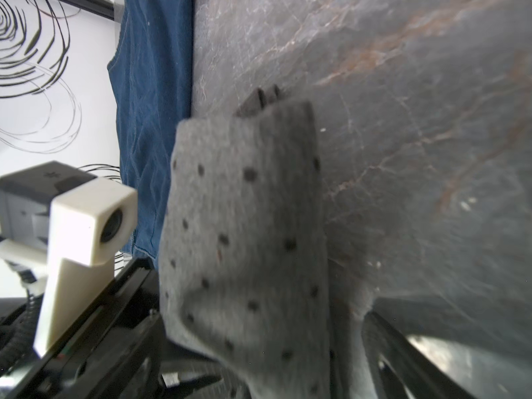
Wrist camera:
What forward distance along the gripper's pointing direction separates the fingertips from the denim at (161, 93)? 21.0 cm.
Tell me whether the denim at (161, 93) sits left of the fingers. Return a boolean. True
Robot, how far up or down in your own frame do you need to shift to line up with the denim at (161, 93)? Up 7.5 cm.
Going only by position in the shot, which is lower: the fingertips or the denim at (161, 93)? The fingertips.
